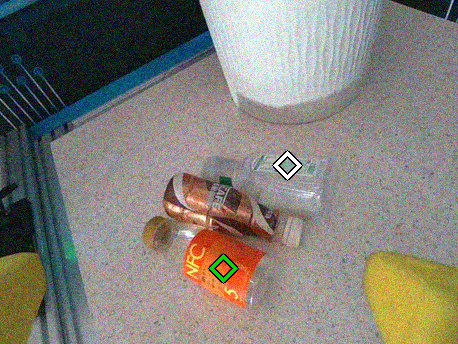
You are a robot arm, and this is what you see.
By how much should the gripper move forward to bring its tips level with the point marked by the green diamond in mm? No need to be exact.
163 mm
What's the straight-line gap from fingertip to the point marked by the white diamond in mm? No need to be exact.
292 mm
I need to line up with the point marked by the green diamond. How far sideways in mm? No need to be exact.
Right 23 mm
